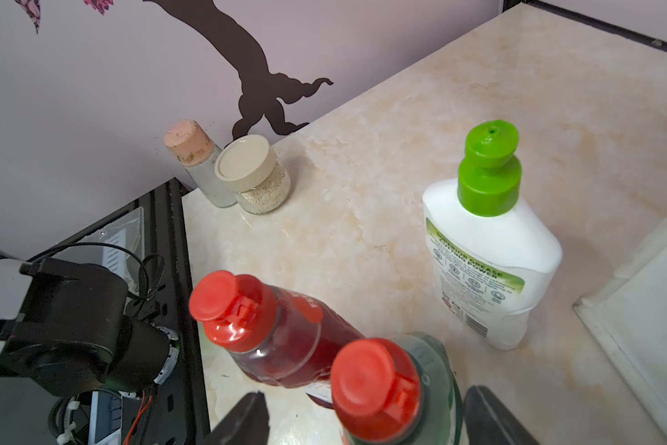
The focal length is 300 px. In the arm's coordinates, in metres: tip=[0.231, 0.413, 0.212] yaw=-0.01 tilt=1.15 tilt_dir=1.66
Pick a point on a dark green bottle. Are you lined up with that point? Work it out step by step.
Dark green bottle: pixel (405, 442)
Spot straight below the gripper: (368, 408)
Gap right in the image ≈ 0.007 m
Gap up in the image ≈ -0.006 m
Image right, in the arm's axes = (cos(yaw), sin(yaw)) = (cos(-0.01), sin(-0.01)) = (1.000, -0.010)
Image up, in the arm's axes = (-sin(yaw), cos(yaw)) = (0.010, 1.000)
Move = gap right × image right + gap up × image up = 0.007 × (1.000, -0.010) + (-0.006) × (0.010, 1.000) = (0.007, -0.006) m
New position = tip + move = (0.231, 0.413) + (0.007, -0.006) = (0.238, 0.407) m
Length of the move = √(0.007² + (-0.006)²) = 0.009 m
Lined up (within 0.02 m)? 0.009 < 0.02, so yes
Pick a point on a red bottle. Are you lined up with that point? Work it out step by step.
Red bottle: pixel (272, 331)
Spot straight below the gripper: (368, 408)
Gap right in the image ≈ -0.048 m
Gap up in the image ≈ 0.033 m
Image right, in the arm's axes = (cos(yaw), sin(yaw)) = (cos(-0.01), sin(-0.01)) = (1.000, -0.010)
Image up, in the arm's axes = (-sin(yaw), cos(yaw)) = (0.010, 1.000)
Move = gap right × image right + gap up × image up = -0.048 × (1.000, -0.010) + 0.033 × (0.010, 1.000) = (-0.048, 0.033) m
New position = tip + move = (0.231, 0.413) + (-0.048, 0.033) = (0.183, 0.446) m
Length of the move = √((-0.048)² + 0.033²) = 0.058 m
Lined up (within 0.02 m)? 0.058 ≥ 0.02, so no
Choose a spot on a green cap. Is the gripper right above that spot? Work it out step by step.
Green cap: pixel (490, 189)
Spot straight below the gripper: (368, 408)
Gap right in the image ≈ 0.058 m
Gap up in the image ≈ 0.089 m
Image right, in the arm's axes = (cos(yaw), sin(yaw)) = (cos(-0.01), sin(-0.01)) = (1.000, -0.010)
Image up, in the arm's axes = (-sin(yaw), cos(yaw)) = (0.010, 1.000)
Move = gap right × image right + gap up × image up = 0.058 × (1.000, -0.010) + 0.089 × (0.010, 1.000) = (0.059, 0.088) m
New position = tip + move = (0.231, 0.413) + (0.059, 0.088) = (0.290, 0.501) m
Length of the move = √(0.059² + 0.088²) = 0.106 m
Lined up (within 0.02 m)? 0.106 ≥ 0.02, so no
